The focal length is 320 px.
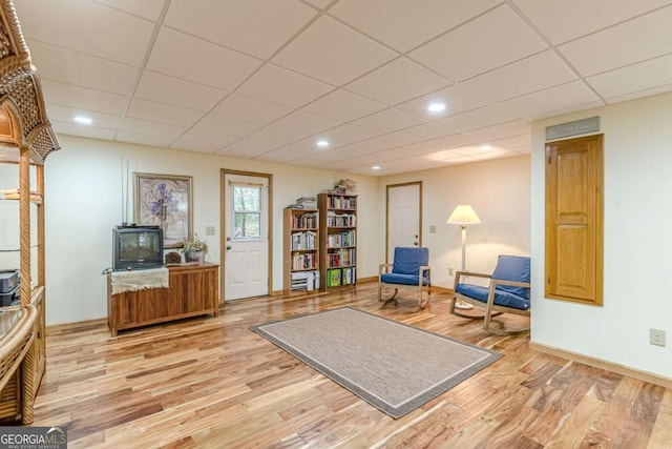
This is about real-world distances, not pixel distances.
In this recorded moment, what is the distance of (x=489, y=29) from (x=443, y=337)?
2.90 metres

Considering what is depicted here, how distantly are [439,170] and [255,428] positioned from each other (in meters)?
5.04

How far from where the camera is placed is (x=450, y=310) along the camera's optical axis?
4.22 meters

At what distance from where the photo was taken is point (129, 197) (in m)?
4.16

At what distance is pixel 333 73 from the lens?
216 centimetres

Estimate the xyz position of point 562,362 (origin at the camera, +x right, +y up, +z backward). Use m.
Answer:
(2.04, -1.24, -2.89)

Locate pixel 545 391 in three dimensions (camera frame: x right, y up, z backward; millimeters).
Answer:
(1558, -1241, -2385)

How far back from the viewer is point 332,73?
2.16 m

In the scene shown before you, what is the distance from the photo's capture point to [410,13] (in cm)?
153

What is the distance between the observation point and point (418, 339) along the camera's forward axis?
3402 millimetres

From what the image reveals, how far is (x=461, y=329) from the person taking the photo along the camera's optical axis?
147 inches

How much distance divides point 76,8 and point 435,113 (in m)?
2.57

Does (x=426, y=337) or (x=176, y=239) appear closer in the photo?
(x=426, y=337)

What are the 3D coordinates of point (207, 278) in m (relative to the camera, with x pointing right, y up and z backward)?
(-1.66, -0.69, -4.13)

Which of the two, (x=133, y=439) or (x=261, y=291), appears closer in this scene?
(x=133, y=439)

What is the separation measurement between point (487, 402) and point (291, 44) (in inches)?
104

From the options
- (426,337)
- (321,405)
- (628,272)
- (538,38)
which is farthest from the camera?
(426,337)

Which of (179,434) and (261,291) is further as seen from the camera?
(261,291)

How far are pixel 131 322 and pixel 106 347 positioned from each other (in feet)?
1.41

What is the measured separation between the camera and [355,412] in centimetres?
212

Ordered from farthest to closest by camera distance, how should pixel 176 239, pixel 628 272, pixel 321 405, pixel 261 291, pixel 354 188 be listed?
pixel 354 188 > pixel 261 291 > pixel 176 239 > pixel 628 272 > pixel 321 405

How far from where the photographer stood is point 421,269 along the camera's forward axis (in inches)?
183

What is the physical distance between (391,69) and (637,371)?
307 cm
